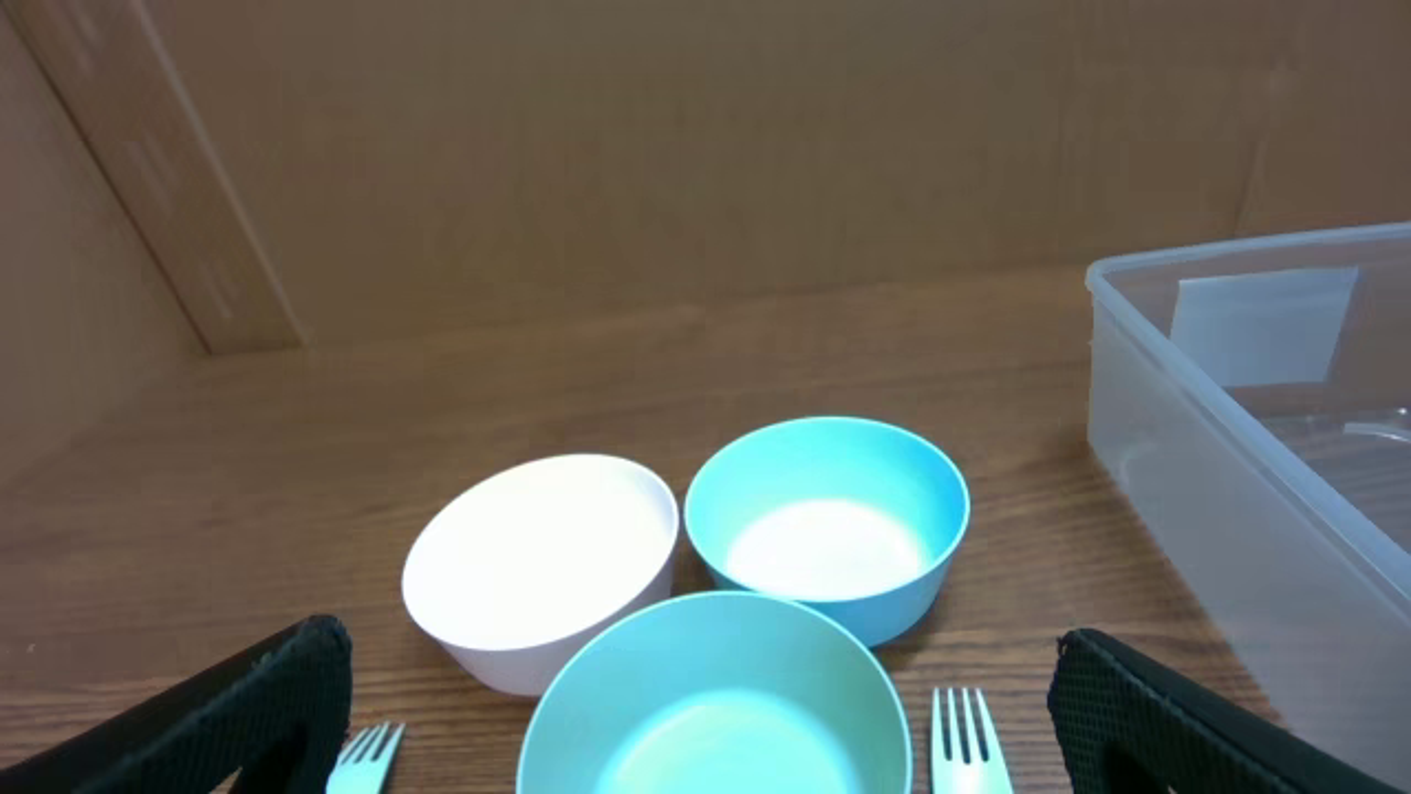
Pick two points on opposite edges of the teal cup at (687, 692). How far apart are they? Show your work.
Actual span: about 11.4 cm
Edges: (545, 692), (896, 692)
Apparent span = 896 - 545 = 351 px
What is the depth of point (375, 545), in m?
0.397
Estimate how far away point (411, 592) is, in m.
0.301
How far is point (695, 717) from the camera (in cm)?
26.9
